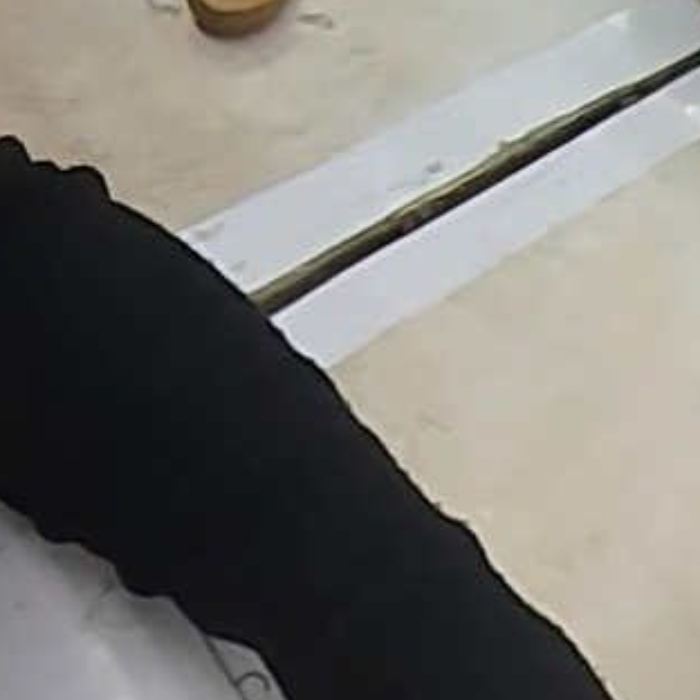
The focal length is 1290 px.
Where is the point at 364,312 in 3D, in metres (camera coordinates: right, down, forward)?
(0.005, -0.012, 0.415)

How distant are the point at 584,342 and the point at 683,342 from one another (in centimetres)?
3.2

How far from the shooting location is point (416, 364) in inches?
15.98

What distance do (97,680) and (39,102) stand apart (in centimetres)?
20.1

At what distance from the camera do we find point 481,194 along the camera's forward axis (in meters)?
0.44

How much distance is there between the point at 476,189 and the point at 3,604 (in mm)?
197

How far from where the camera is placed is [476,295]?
41.6 centimetres

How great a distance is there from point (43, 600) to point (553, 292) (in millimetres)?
179

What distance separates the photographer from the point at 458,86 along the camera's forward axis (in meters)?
0.45

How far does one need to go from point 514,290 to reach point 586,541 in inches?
3.43

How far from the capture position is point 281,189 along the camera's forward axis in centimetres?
43.0

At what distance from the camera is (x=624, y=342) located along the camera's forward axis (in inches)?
16.01

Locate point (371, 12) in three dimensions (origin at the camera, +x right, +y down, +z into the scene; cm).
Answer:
(0.8, -12.6, 47.4)

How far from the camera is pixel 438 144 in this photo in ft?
1.44

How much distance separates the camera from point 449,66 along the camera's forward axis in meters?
0.46

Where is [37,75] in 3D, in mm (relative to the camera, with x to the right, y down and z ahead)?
(-109, -97, 457)

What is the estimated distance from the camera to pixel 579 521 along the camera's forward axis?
1.238 ft

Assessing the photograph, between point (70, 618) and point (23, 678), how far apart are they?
0.02 metres
